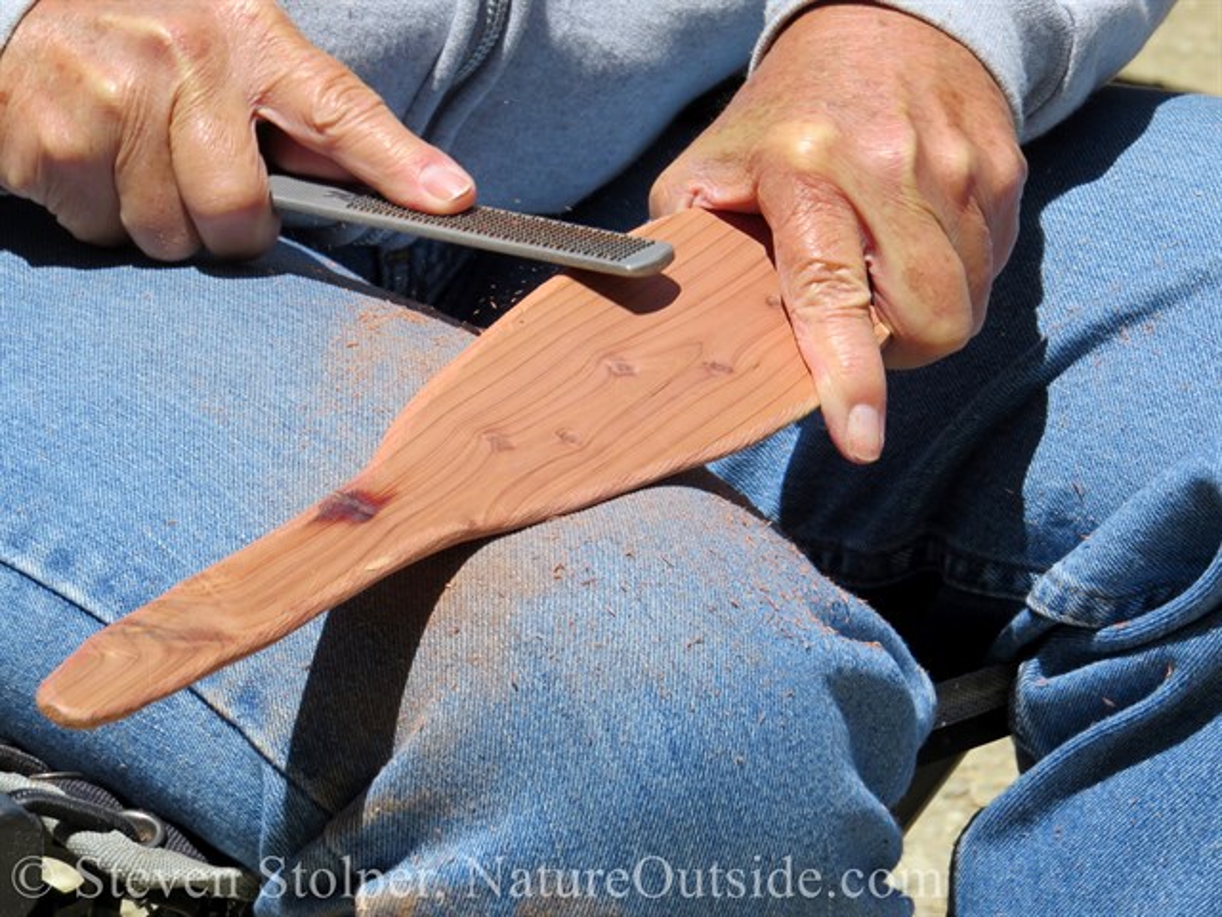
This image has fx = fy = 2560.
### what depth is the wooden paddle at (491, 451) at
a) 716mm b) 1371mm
a

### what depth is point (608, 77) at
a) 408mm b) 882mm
b

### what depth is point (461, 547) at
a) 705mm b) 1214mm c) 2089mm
a

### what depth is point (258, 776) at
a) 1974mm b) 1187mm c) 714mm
c

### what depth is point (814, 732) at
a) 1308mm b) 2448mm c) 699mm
c

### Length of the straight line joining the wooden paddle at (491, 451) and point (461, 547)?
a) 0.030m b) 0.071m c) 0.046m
a

